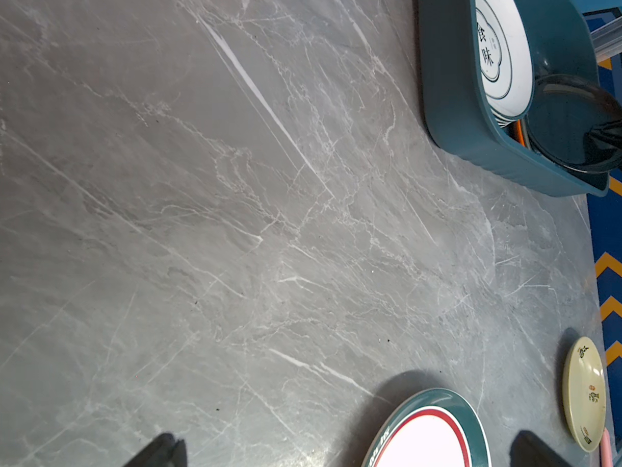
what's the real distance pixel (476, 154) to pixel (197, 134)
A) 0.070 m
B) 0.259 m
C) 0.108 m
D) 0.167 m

B

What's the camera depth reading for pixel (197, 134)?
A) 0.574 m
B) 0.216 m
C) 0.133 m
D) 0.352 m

B

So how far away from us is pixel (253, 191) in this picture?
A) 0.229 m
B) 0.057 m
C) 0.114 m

A

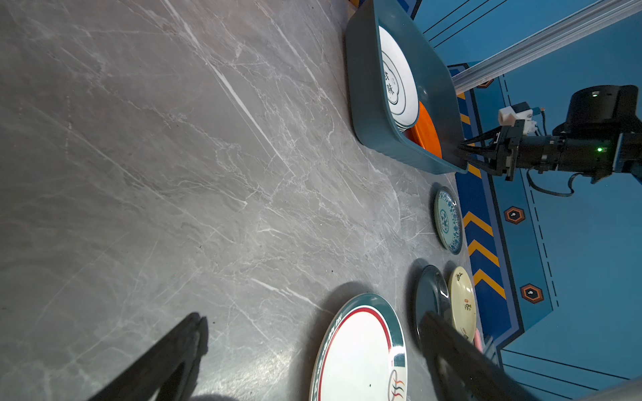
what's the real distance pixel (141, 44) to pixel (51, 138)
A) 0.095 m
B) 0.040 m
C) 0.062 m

A

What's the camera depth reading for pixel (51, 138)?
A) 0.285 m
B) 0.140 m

B

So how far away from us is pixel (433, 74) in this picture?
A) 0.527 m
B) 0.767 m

A

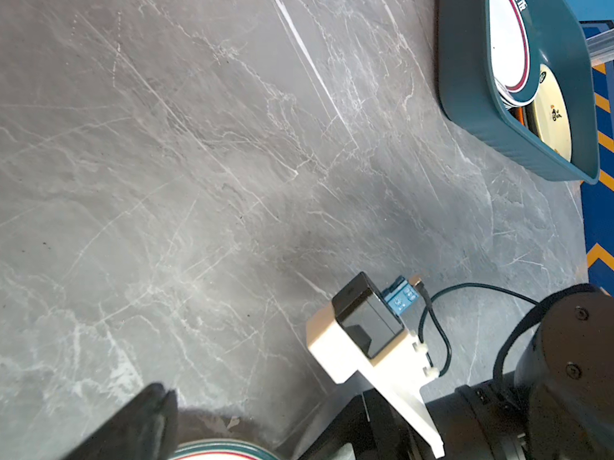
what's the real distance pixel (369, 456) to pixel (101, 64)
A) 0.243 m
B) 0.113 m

A

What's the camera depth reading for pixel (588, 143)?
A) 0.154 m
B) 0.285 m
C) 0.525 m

C

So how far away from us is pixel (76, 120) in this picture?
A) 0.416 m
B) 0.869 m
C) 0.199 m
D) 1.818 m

C

